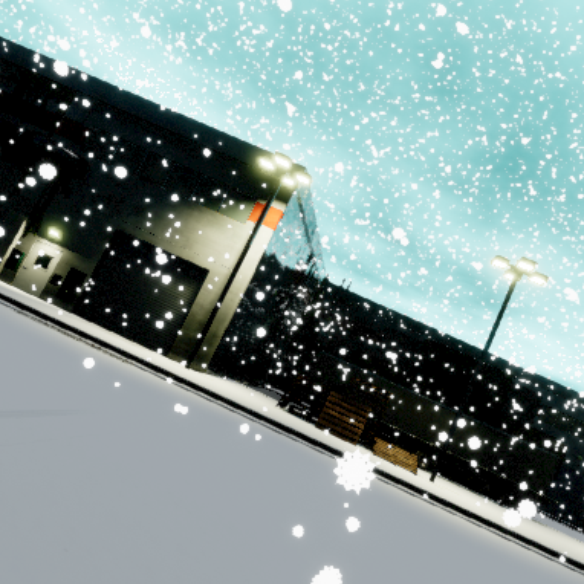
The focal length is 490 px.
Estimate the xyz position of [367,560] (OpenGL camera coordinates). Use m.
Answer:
(0.99, -3.51, -6.03)

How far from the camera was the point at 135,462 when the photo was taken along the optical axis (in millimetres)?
6158

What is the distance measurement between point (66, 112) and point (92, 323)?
10995 millimetres

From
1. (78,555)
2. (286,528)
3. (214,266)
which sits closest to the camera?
(78,555)

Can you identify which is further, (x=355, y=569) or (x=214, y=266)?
(x=214, y=266)

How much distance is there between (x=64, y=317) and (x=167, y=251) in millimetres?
6160

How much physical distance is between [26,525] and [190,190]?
22700 mm

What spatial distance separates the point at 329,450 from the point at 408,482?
273cm

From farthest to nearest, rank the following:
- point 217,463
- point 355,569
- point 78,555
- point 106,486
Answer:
point 217,463
point 355,569
point 106,486
point 78,555

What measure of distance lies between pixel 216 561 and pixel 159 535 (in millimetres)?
548

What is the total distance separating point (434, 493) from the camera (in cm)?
1483

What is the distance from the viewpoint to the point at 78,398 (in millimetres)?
8382

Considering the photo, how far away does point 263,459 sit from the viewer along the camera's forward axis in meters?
9.89

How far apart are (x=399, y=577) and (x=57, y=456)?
14.2ft

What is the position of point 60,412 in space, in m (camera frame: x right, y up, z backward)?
(-3.15, -1.69, -7.05)

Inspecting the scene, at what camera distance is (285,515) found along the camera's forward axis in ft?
21.3

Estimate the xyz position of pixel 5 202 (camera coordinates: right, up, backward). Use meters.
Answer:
(-13.64, 4.15, -25.96)

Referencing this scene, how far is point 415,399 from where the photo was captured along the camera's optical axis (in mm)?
27709

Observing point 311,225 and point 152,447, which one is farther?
point 311,225

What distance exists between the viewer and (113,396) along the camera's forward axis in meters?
9.79

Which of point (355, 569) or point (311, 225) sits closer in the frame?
point (355, 569)

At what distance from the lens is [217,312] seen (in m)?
23.2

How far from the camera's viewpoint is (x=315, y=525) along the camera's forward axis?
262 inches
